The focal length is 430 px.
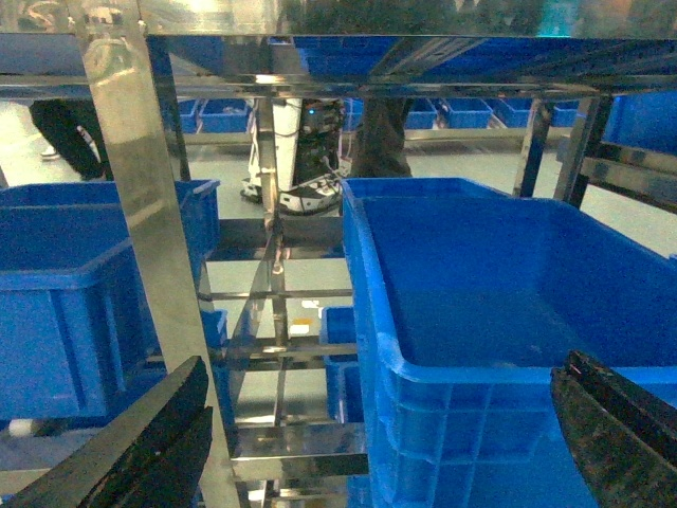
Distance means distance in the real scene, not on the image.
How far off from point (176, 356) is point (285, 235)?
2.594 ft

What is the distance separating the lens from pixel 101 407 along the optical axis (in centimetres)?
45.3

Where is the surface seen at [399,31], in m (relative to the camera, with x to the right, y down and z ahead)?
(0.027, -0.128, 0.233)

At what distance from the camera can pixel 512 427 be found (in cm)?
28.0

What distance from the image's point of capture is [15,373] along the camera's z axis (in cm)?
43.1

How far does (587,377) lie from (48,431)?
21.50 inches

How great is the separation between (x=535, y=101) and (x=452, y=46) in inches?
31.33

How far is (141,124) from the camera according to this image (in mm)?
248

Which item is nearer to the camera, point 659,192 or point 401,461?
point 401,461

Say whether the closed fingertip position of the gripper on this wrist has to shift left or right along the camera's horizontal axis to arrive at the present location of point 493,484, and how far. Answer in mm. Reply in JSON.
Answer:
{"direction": "right", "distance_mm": 95}

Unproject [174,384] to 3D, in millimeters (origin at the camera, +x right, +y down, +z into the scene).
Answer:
(-36, 25, 87)

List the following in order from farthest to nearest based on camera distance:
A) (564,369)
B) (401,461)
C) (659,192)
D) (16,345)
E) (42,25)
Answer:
1. (659,192)
2. (16,345)
3. (401,461)
4. (42,25)
5. (564,369)

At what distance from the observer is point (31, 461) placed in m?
0.414

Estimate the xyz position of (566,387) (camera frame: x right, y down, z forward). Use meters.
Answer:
(0.049, 0.028, 0.097)

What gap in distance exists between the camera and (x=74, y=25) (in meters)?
0.221

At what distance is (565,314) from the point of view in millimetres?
641

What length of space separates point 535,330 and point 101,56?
60.4cm

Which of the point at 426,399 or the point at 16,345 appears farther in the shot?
the point at 16,345

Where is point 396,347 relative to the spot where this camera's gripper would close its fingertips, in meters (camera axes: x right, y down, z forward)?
(0.022, 0.033, 0.184)

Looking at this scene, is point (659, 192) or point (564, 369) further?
point (659, 192)

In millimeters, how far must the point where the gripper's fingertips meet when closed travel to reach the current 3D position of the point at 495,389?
189

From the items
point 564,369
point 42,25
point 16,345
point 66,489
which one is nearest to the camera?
point 66,489

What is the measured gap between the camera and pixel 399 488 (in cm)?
31.3

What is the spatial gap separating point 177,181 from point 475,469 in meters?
0.280

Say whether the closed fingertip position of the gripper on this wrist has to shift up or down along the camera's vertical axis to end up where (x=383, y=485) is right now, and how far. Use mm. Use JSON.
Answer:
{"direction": "down", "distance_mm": 148}

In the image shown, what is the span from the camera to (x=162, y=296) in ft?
1.017

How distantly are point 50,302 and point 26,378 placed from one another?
10.1cm
